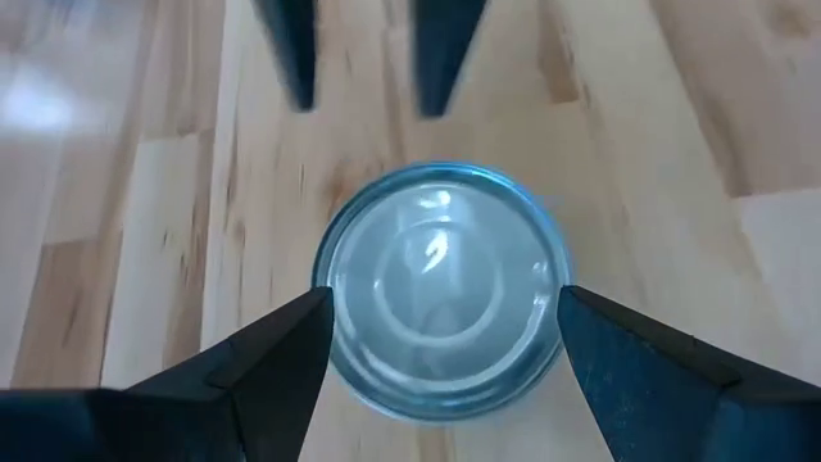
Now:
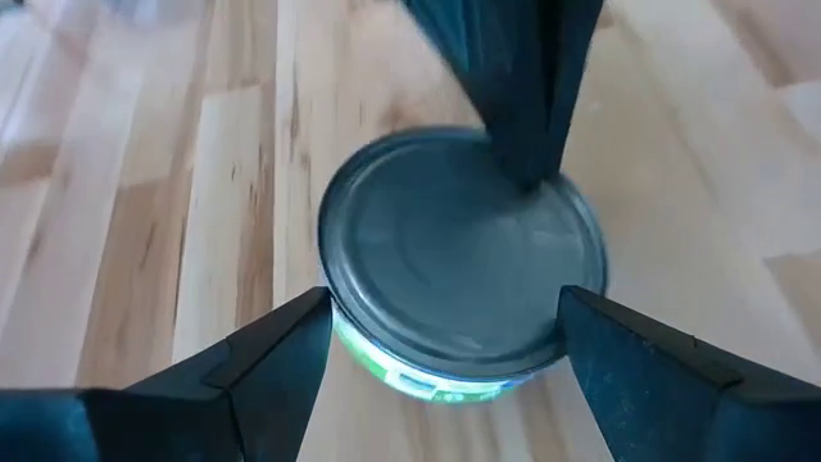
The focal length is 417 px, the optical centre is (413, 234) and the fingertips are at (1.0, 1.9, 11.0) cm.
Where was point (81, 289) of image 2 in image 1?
[1, 360]
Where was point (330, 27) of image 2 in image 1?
[277, 66]
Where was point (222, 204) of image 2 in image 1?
[151, 275]
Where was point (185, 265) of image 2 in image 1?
[110, 343]
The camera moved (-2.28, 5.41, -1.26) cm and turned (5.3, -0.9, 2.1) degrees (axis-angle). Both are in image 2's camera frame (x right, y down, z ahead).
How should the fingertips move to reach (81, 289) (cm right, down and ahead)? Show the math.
In image 1: (1, 360)
Lens distortion: small
Without the rotation = (1, 360) rotated by (-5.3, 0.9, -2.1) degrees = (6, 417)
Parallax in y = 417 - 289 = 128 px
Pixels from centre = 417 - 234 = 183 px
Depth = (focal length × move down - pixels from centre × move ahead) / parallax = (417 × 5.41 - 183 × (-1.26)) / 128 = (2255.97 - (-230.58)) / 128 = 2486.55 / 128 = 19.4 cm
Right of the camera ≈ -15.6 cm
Down from the camera ≈ 2.6 cm
From the fingertips = (right, down, depth) - fingertips = (-15.6, 2.6, 19.4) - (1.0, 1.9, 11.0) = (-16.6, 0.7, 8.4) cm
Would the fingertips close on that exact spot? no
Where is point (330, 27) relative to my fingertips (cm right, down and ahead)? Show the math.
In image 1: (277, 66)
Lens distortion: small
Without the rotation = (277, 66) rotated by (-5.3, 0.9, -2.1) degrees = (283, 115)
Parallax in y = 115 - 27 = 88 px
Pixels from centre = 115 - 234 = -119 px
Depth = (focal length × move down - pixels from centre × move ahead) / parallax = (417 × 5.41 - (-119) × (-1.26)) / 88 = (2255.97 - 149.94) / 88 = 2106.03 / 88 = 23.9 cm
Right of the camera = (x - centre x) × depth / focal length = (330 - 413) × 23.9 / 417 = -4.8 cm
Down from the camera = (y - centre y) × depth / focal length = (27 - 234) × 23.9 / 417 = -11.9 cm
From the fingertips = (right, down, depth) - fingertips = (-4.8, -11.9, 23.9) - (1.0, 1.9, 11.0) = (-5.8, -13.8, 12.9) cm
Would the fingertips close on that exact spot? no
